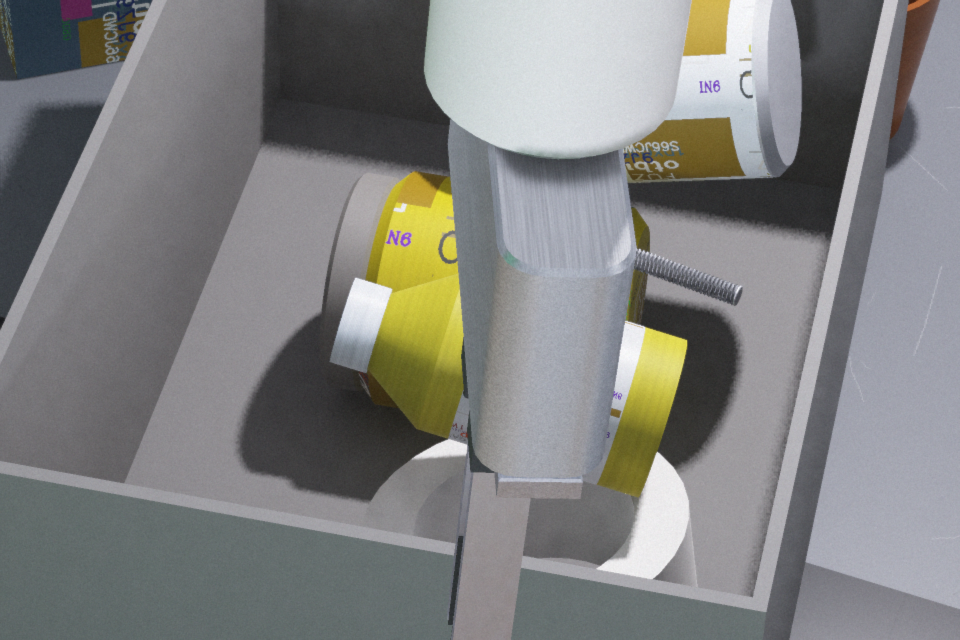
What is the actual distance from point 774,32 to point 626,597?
28.7 centimetres

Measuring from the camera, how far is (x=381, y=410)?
130.5cm

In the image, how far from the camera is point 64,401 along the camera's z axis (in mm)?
1171

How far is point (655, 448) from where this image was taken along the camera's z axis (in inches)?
44.51

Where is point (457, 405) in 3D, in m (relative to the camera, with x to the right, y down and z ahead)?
(-0.008, 0.029, 1.133)

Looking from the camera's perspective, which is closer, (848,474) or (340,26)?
(848,474)

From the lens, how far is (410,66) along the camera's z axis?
1.404 meters

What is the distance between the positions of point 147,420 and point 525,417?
0.614m

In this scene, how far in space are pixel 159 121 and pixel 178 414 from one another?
12.7cm

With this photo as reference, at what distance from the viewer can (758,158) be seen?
4.045 feet

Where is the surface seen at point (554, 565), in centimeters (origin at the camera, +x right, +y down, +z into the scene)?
(2.3, 7.4, 102.9)

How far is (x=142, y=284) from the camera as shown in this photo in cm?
125.1

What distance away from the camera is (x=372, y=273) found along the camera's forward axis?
1.247 meters

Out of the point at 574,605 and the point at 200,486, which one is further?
the point at 200,486

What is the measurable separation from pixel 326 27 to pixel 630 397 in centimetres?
32.8

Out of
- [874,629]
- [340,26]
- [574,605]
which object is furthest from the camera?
[340,26]

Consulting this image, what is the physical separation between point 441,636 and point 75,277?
7.70 inches

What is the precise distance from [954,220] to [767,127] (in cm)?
19.3

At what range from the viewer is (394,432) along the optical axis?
1.297 meters

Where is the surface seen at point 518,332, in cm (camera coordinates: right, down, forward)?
(0.8, 0.3, 68.1)

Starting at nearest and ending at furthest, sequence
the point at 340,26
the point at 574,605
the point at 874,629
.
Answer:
the point at 574,605 < the point at 874,629 < the point at 340,26

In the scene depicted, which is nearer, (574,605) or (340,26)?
(574,605)

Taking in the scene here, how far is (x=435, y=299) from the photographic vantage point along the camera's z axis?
113.9 cm
